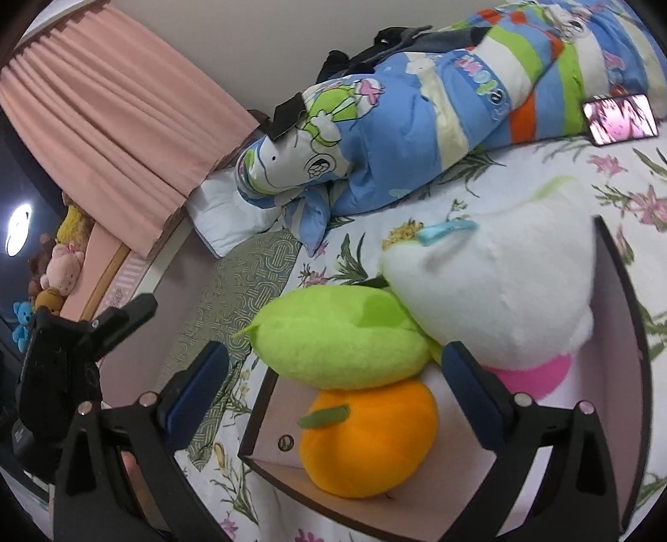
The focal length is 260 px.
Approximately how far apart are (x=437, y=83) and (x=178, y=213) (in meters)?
0.87

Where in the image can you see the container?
(621, 290)

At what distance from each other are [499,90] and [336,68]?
25.14 inches

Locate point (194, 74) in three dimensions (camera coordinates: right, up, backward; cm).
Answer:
(-65.9, 92.6, -83.9)

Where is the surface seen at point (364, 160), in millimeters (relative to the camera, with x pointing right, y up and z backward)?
(53, 193, -425)

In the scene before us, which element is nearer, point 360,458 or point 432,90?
point 360,458

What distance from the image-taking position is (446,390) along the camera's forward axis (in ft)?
0.74

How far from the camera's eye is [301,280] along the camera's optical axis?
58.3 cm

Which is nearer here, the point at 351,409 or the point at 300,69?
the point at 351,409

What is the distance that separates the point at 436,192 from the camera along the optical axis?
0.43 metres

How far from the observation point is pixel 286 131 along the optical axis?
0.41 m

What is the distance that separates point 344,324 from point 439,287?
6.2 centimetres

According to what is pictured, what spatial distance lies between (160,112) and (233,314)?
842 mm

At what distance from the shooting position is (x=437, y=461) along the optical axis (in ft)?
0.60

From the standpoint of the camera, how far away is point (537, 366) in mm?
119

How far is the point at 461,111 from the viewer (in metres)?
0.30

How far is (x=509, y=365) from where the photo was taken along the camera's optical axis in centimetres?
12.5

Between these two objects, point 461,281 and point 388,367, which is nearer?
point 461,281
